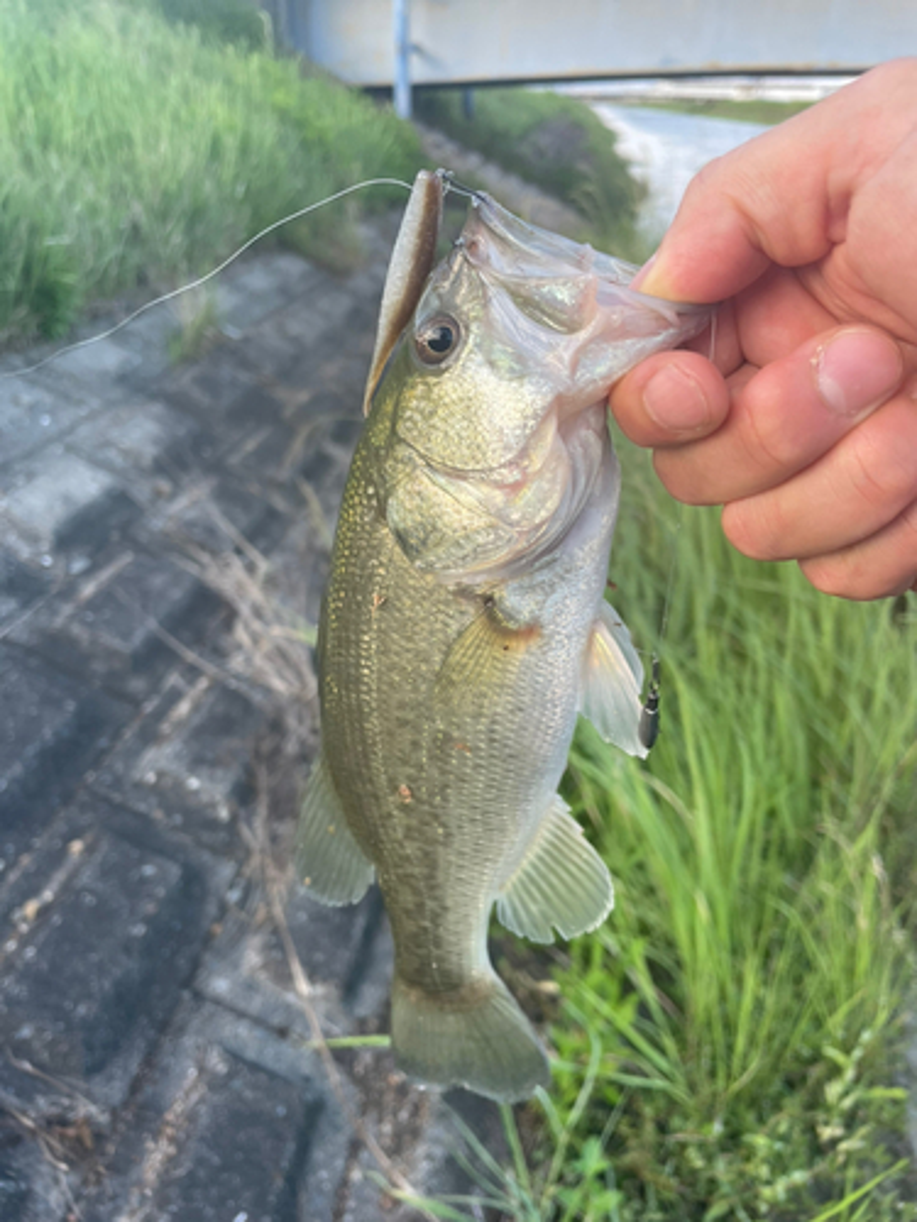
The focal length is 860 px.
lens-to-fish distance (centimetres) = 23.2
the fish_width (centimetres) = 8.2
approx. length of the fish (centimetres) = 23.5
